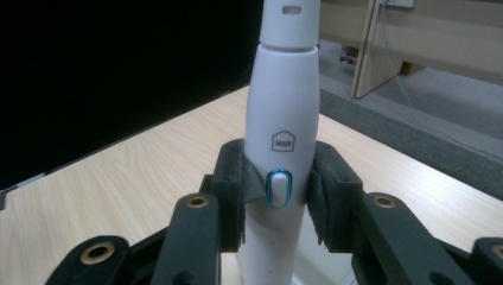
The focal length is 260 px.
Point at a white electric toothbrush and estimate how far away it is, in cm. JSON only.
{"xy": [284, 97], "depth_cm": 7.9}
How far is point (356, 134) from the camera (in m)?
0.48
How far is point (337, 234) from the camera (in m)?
0.08
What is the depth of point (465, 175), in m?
1.24
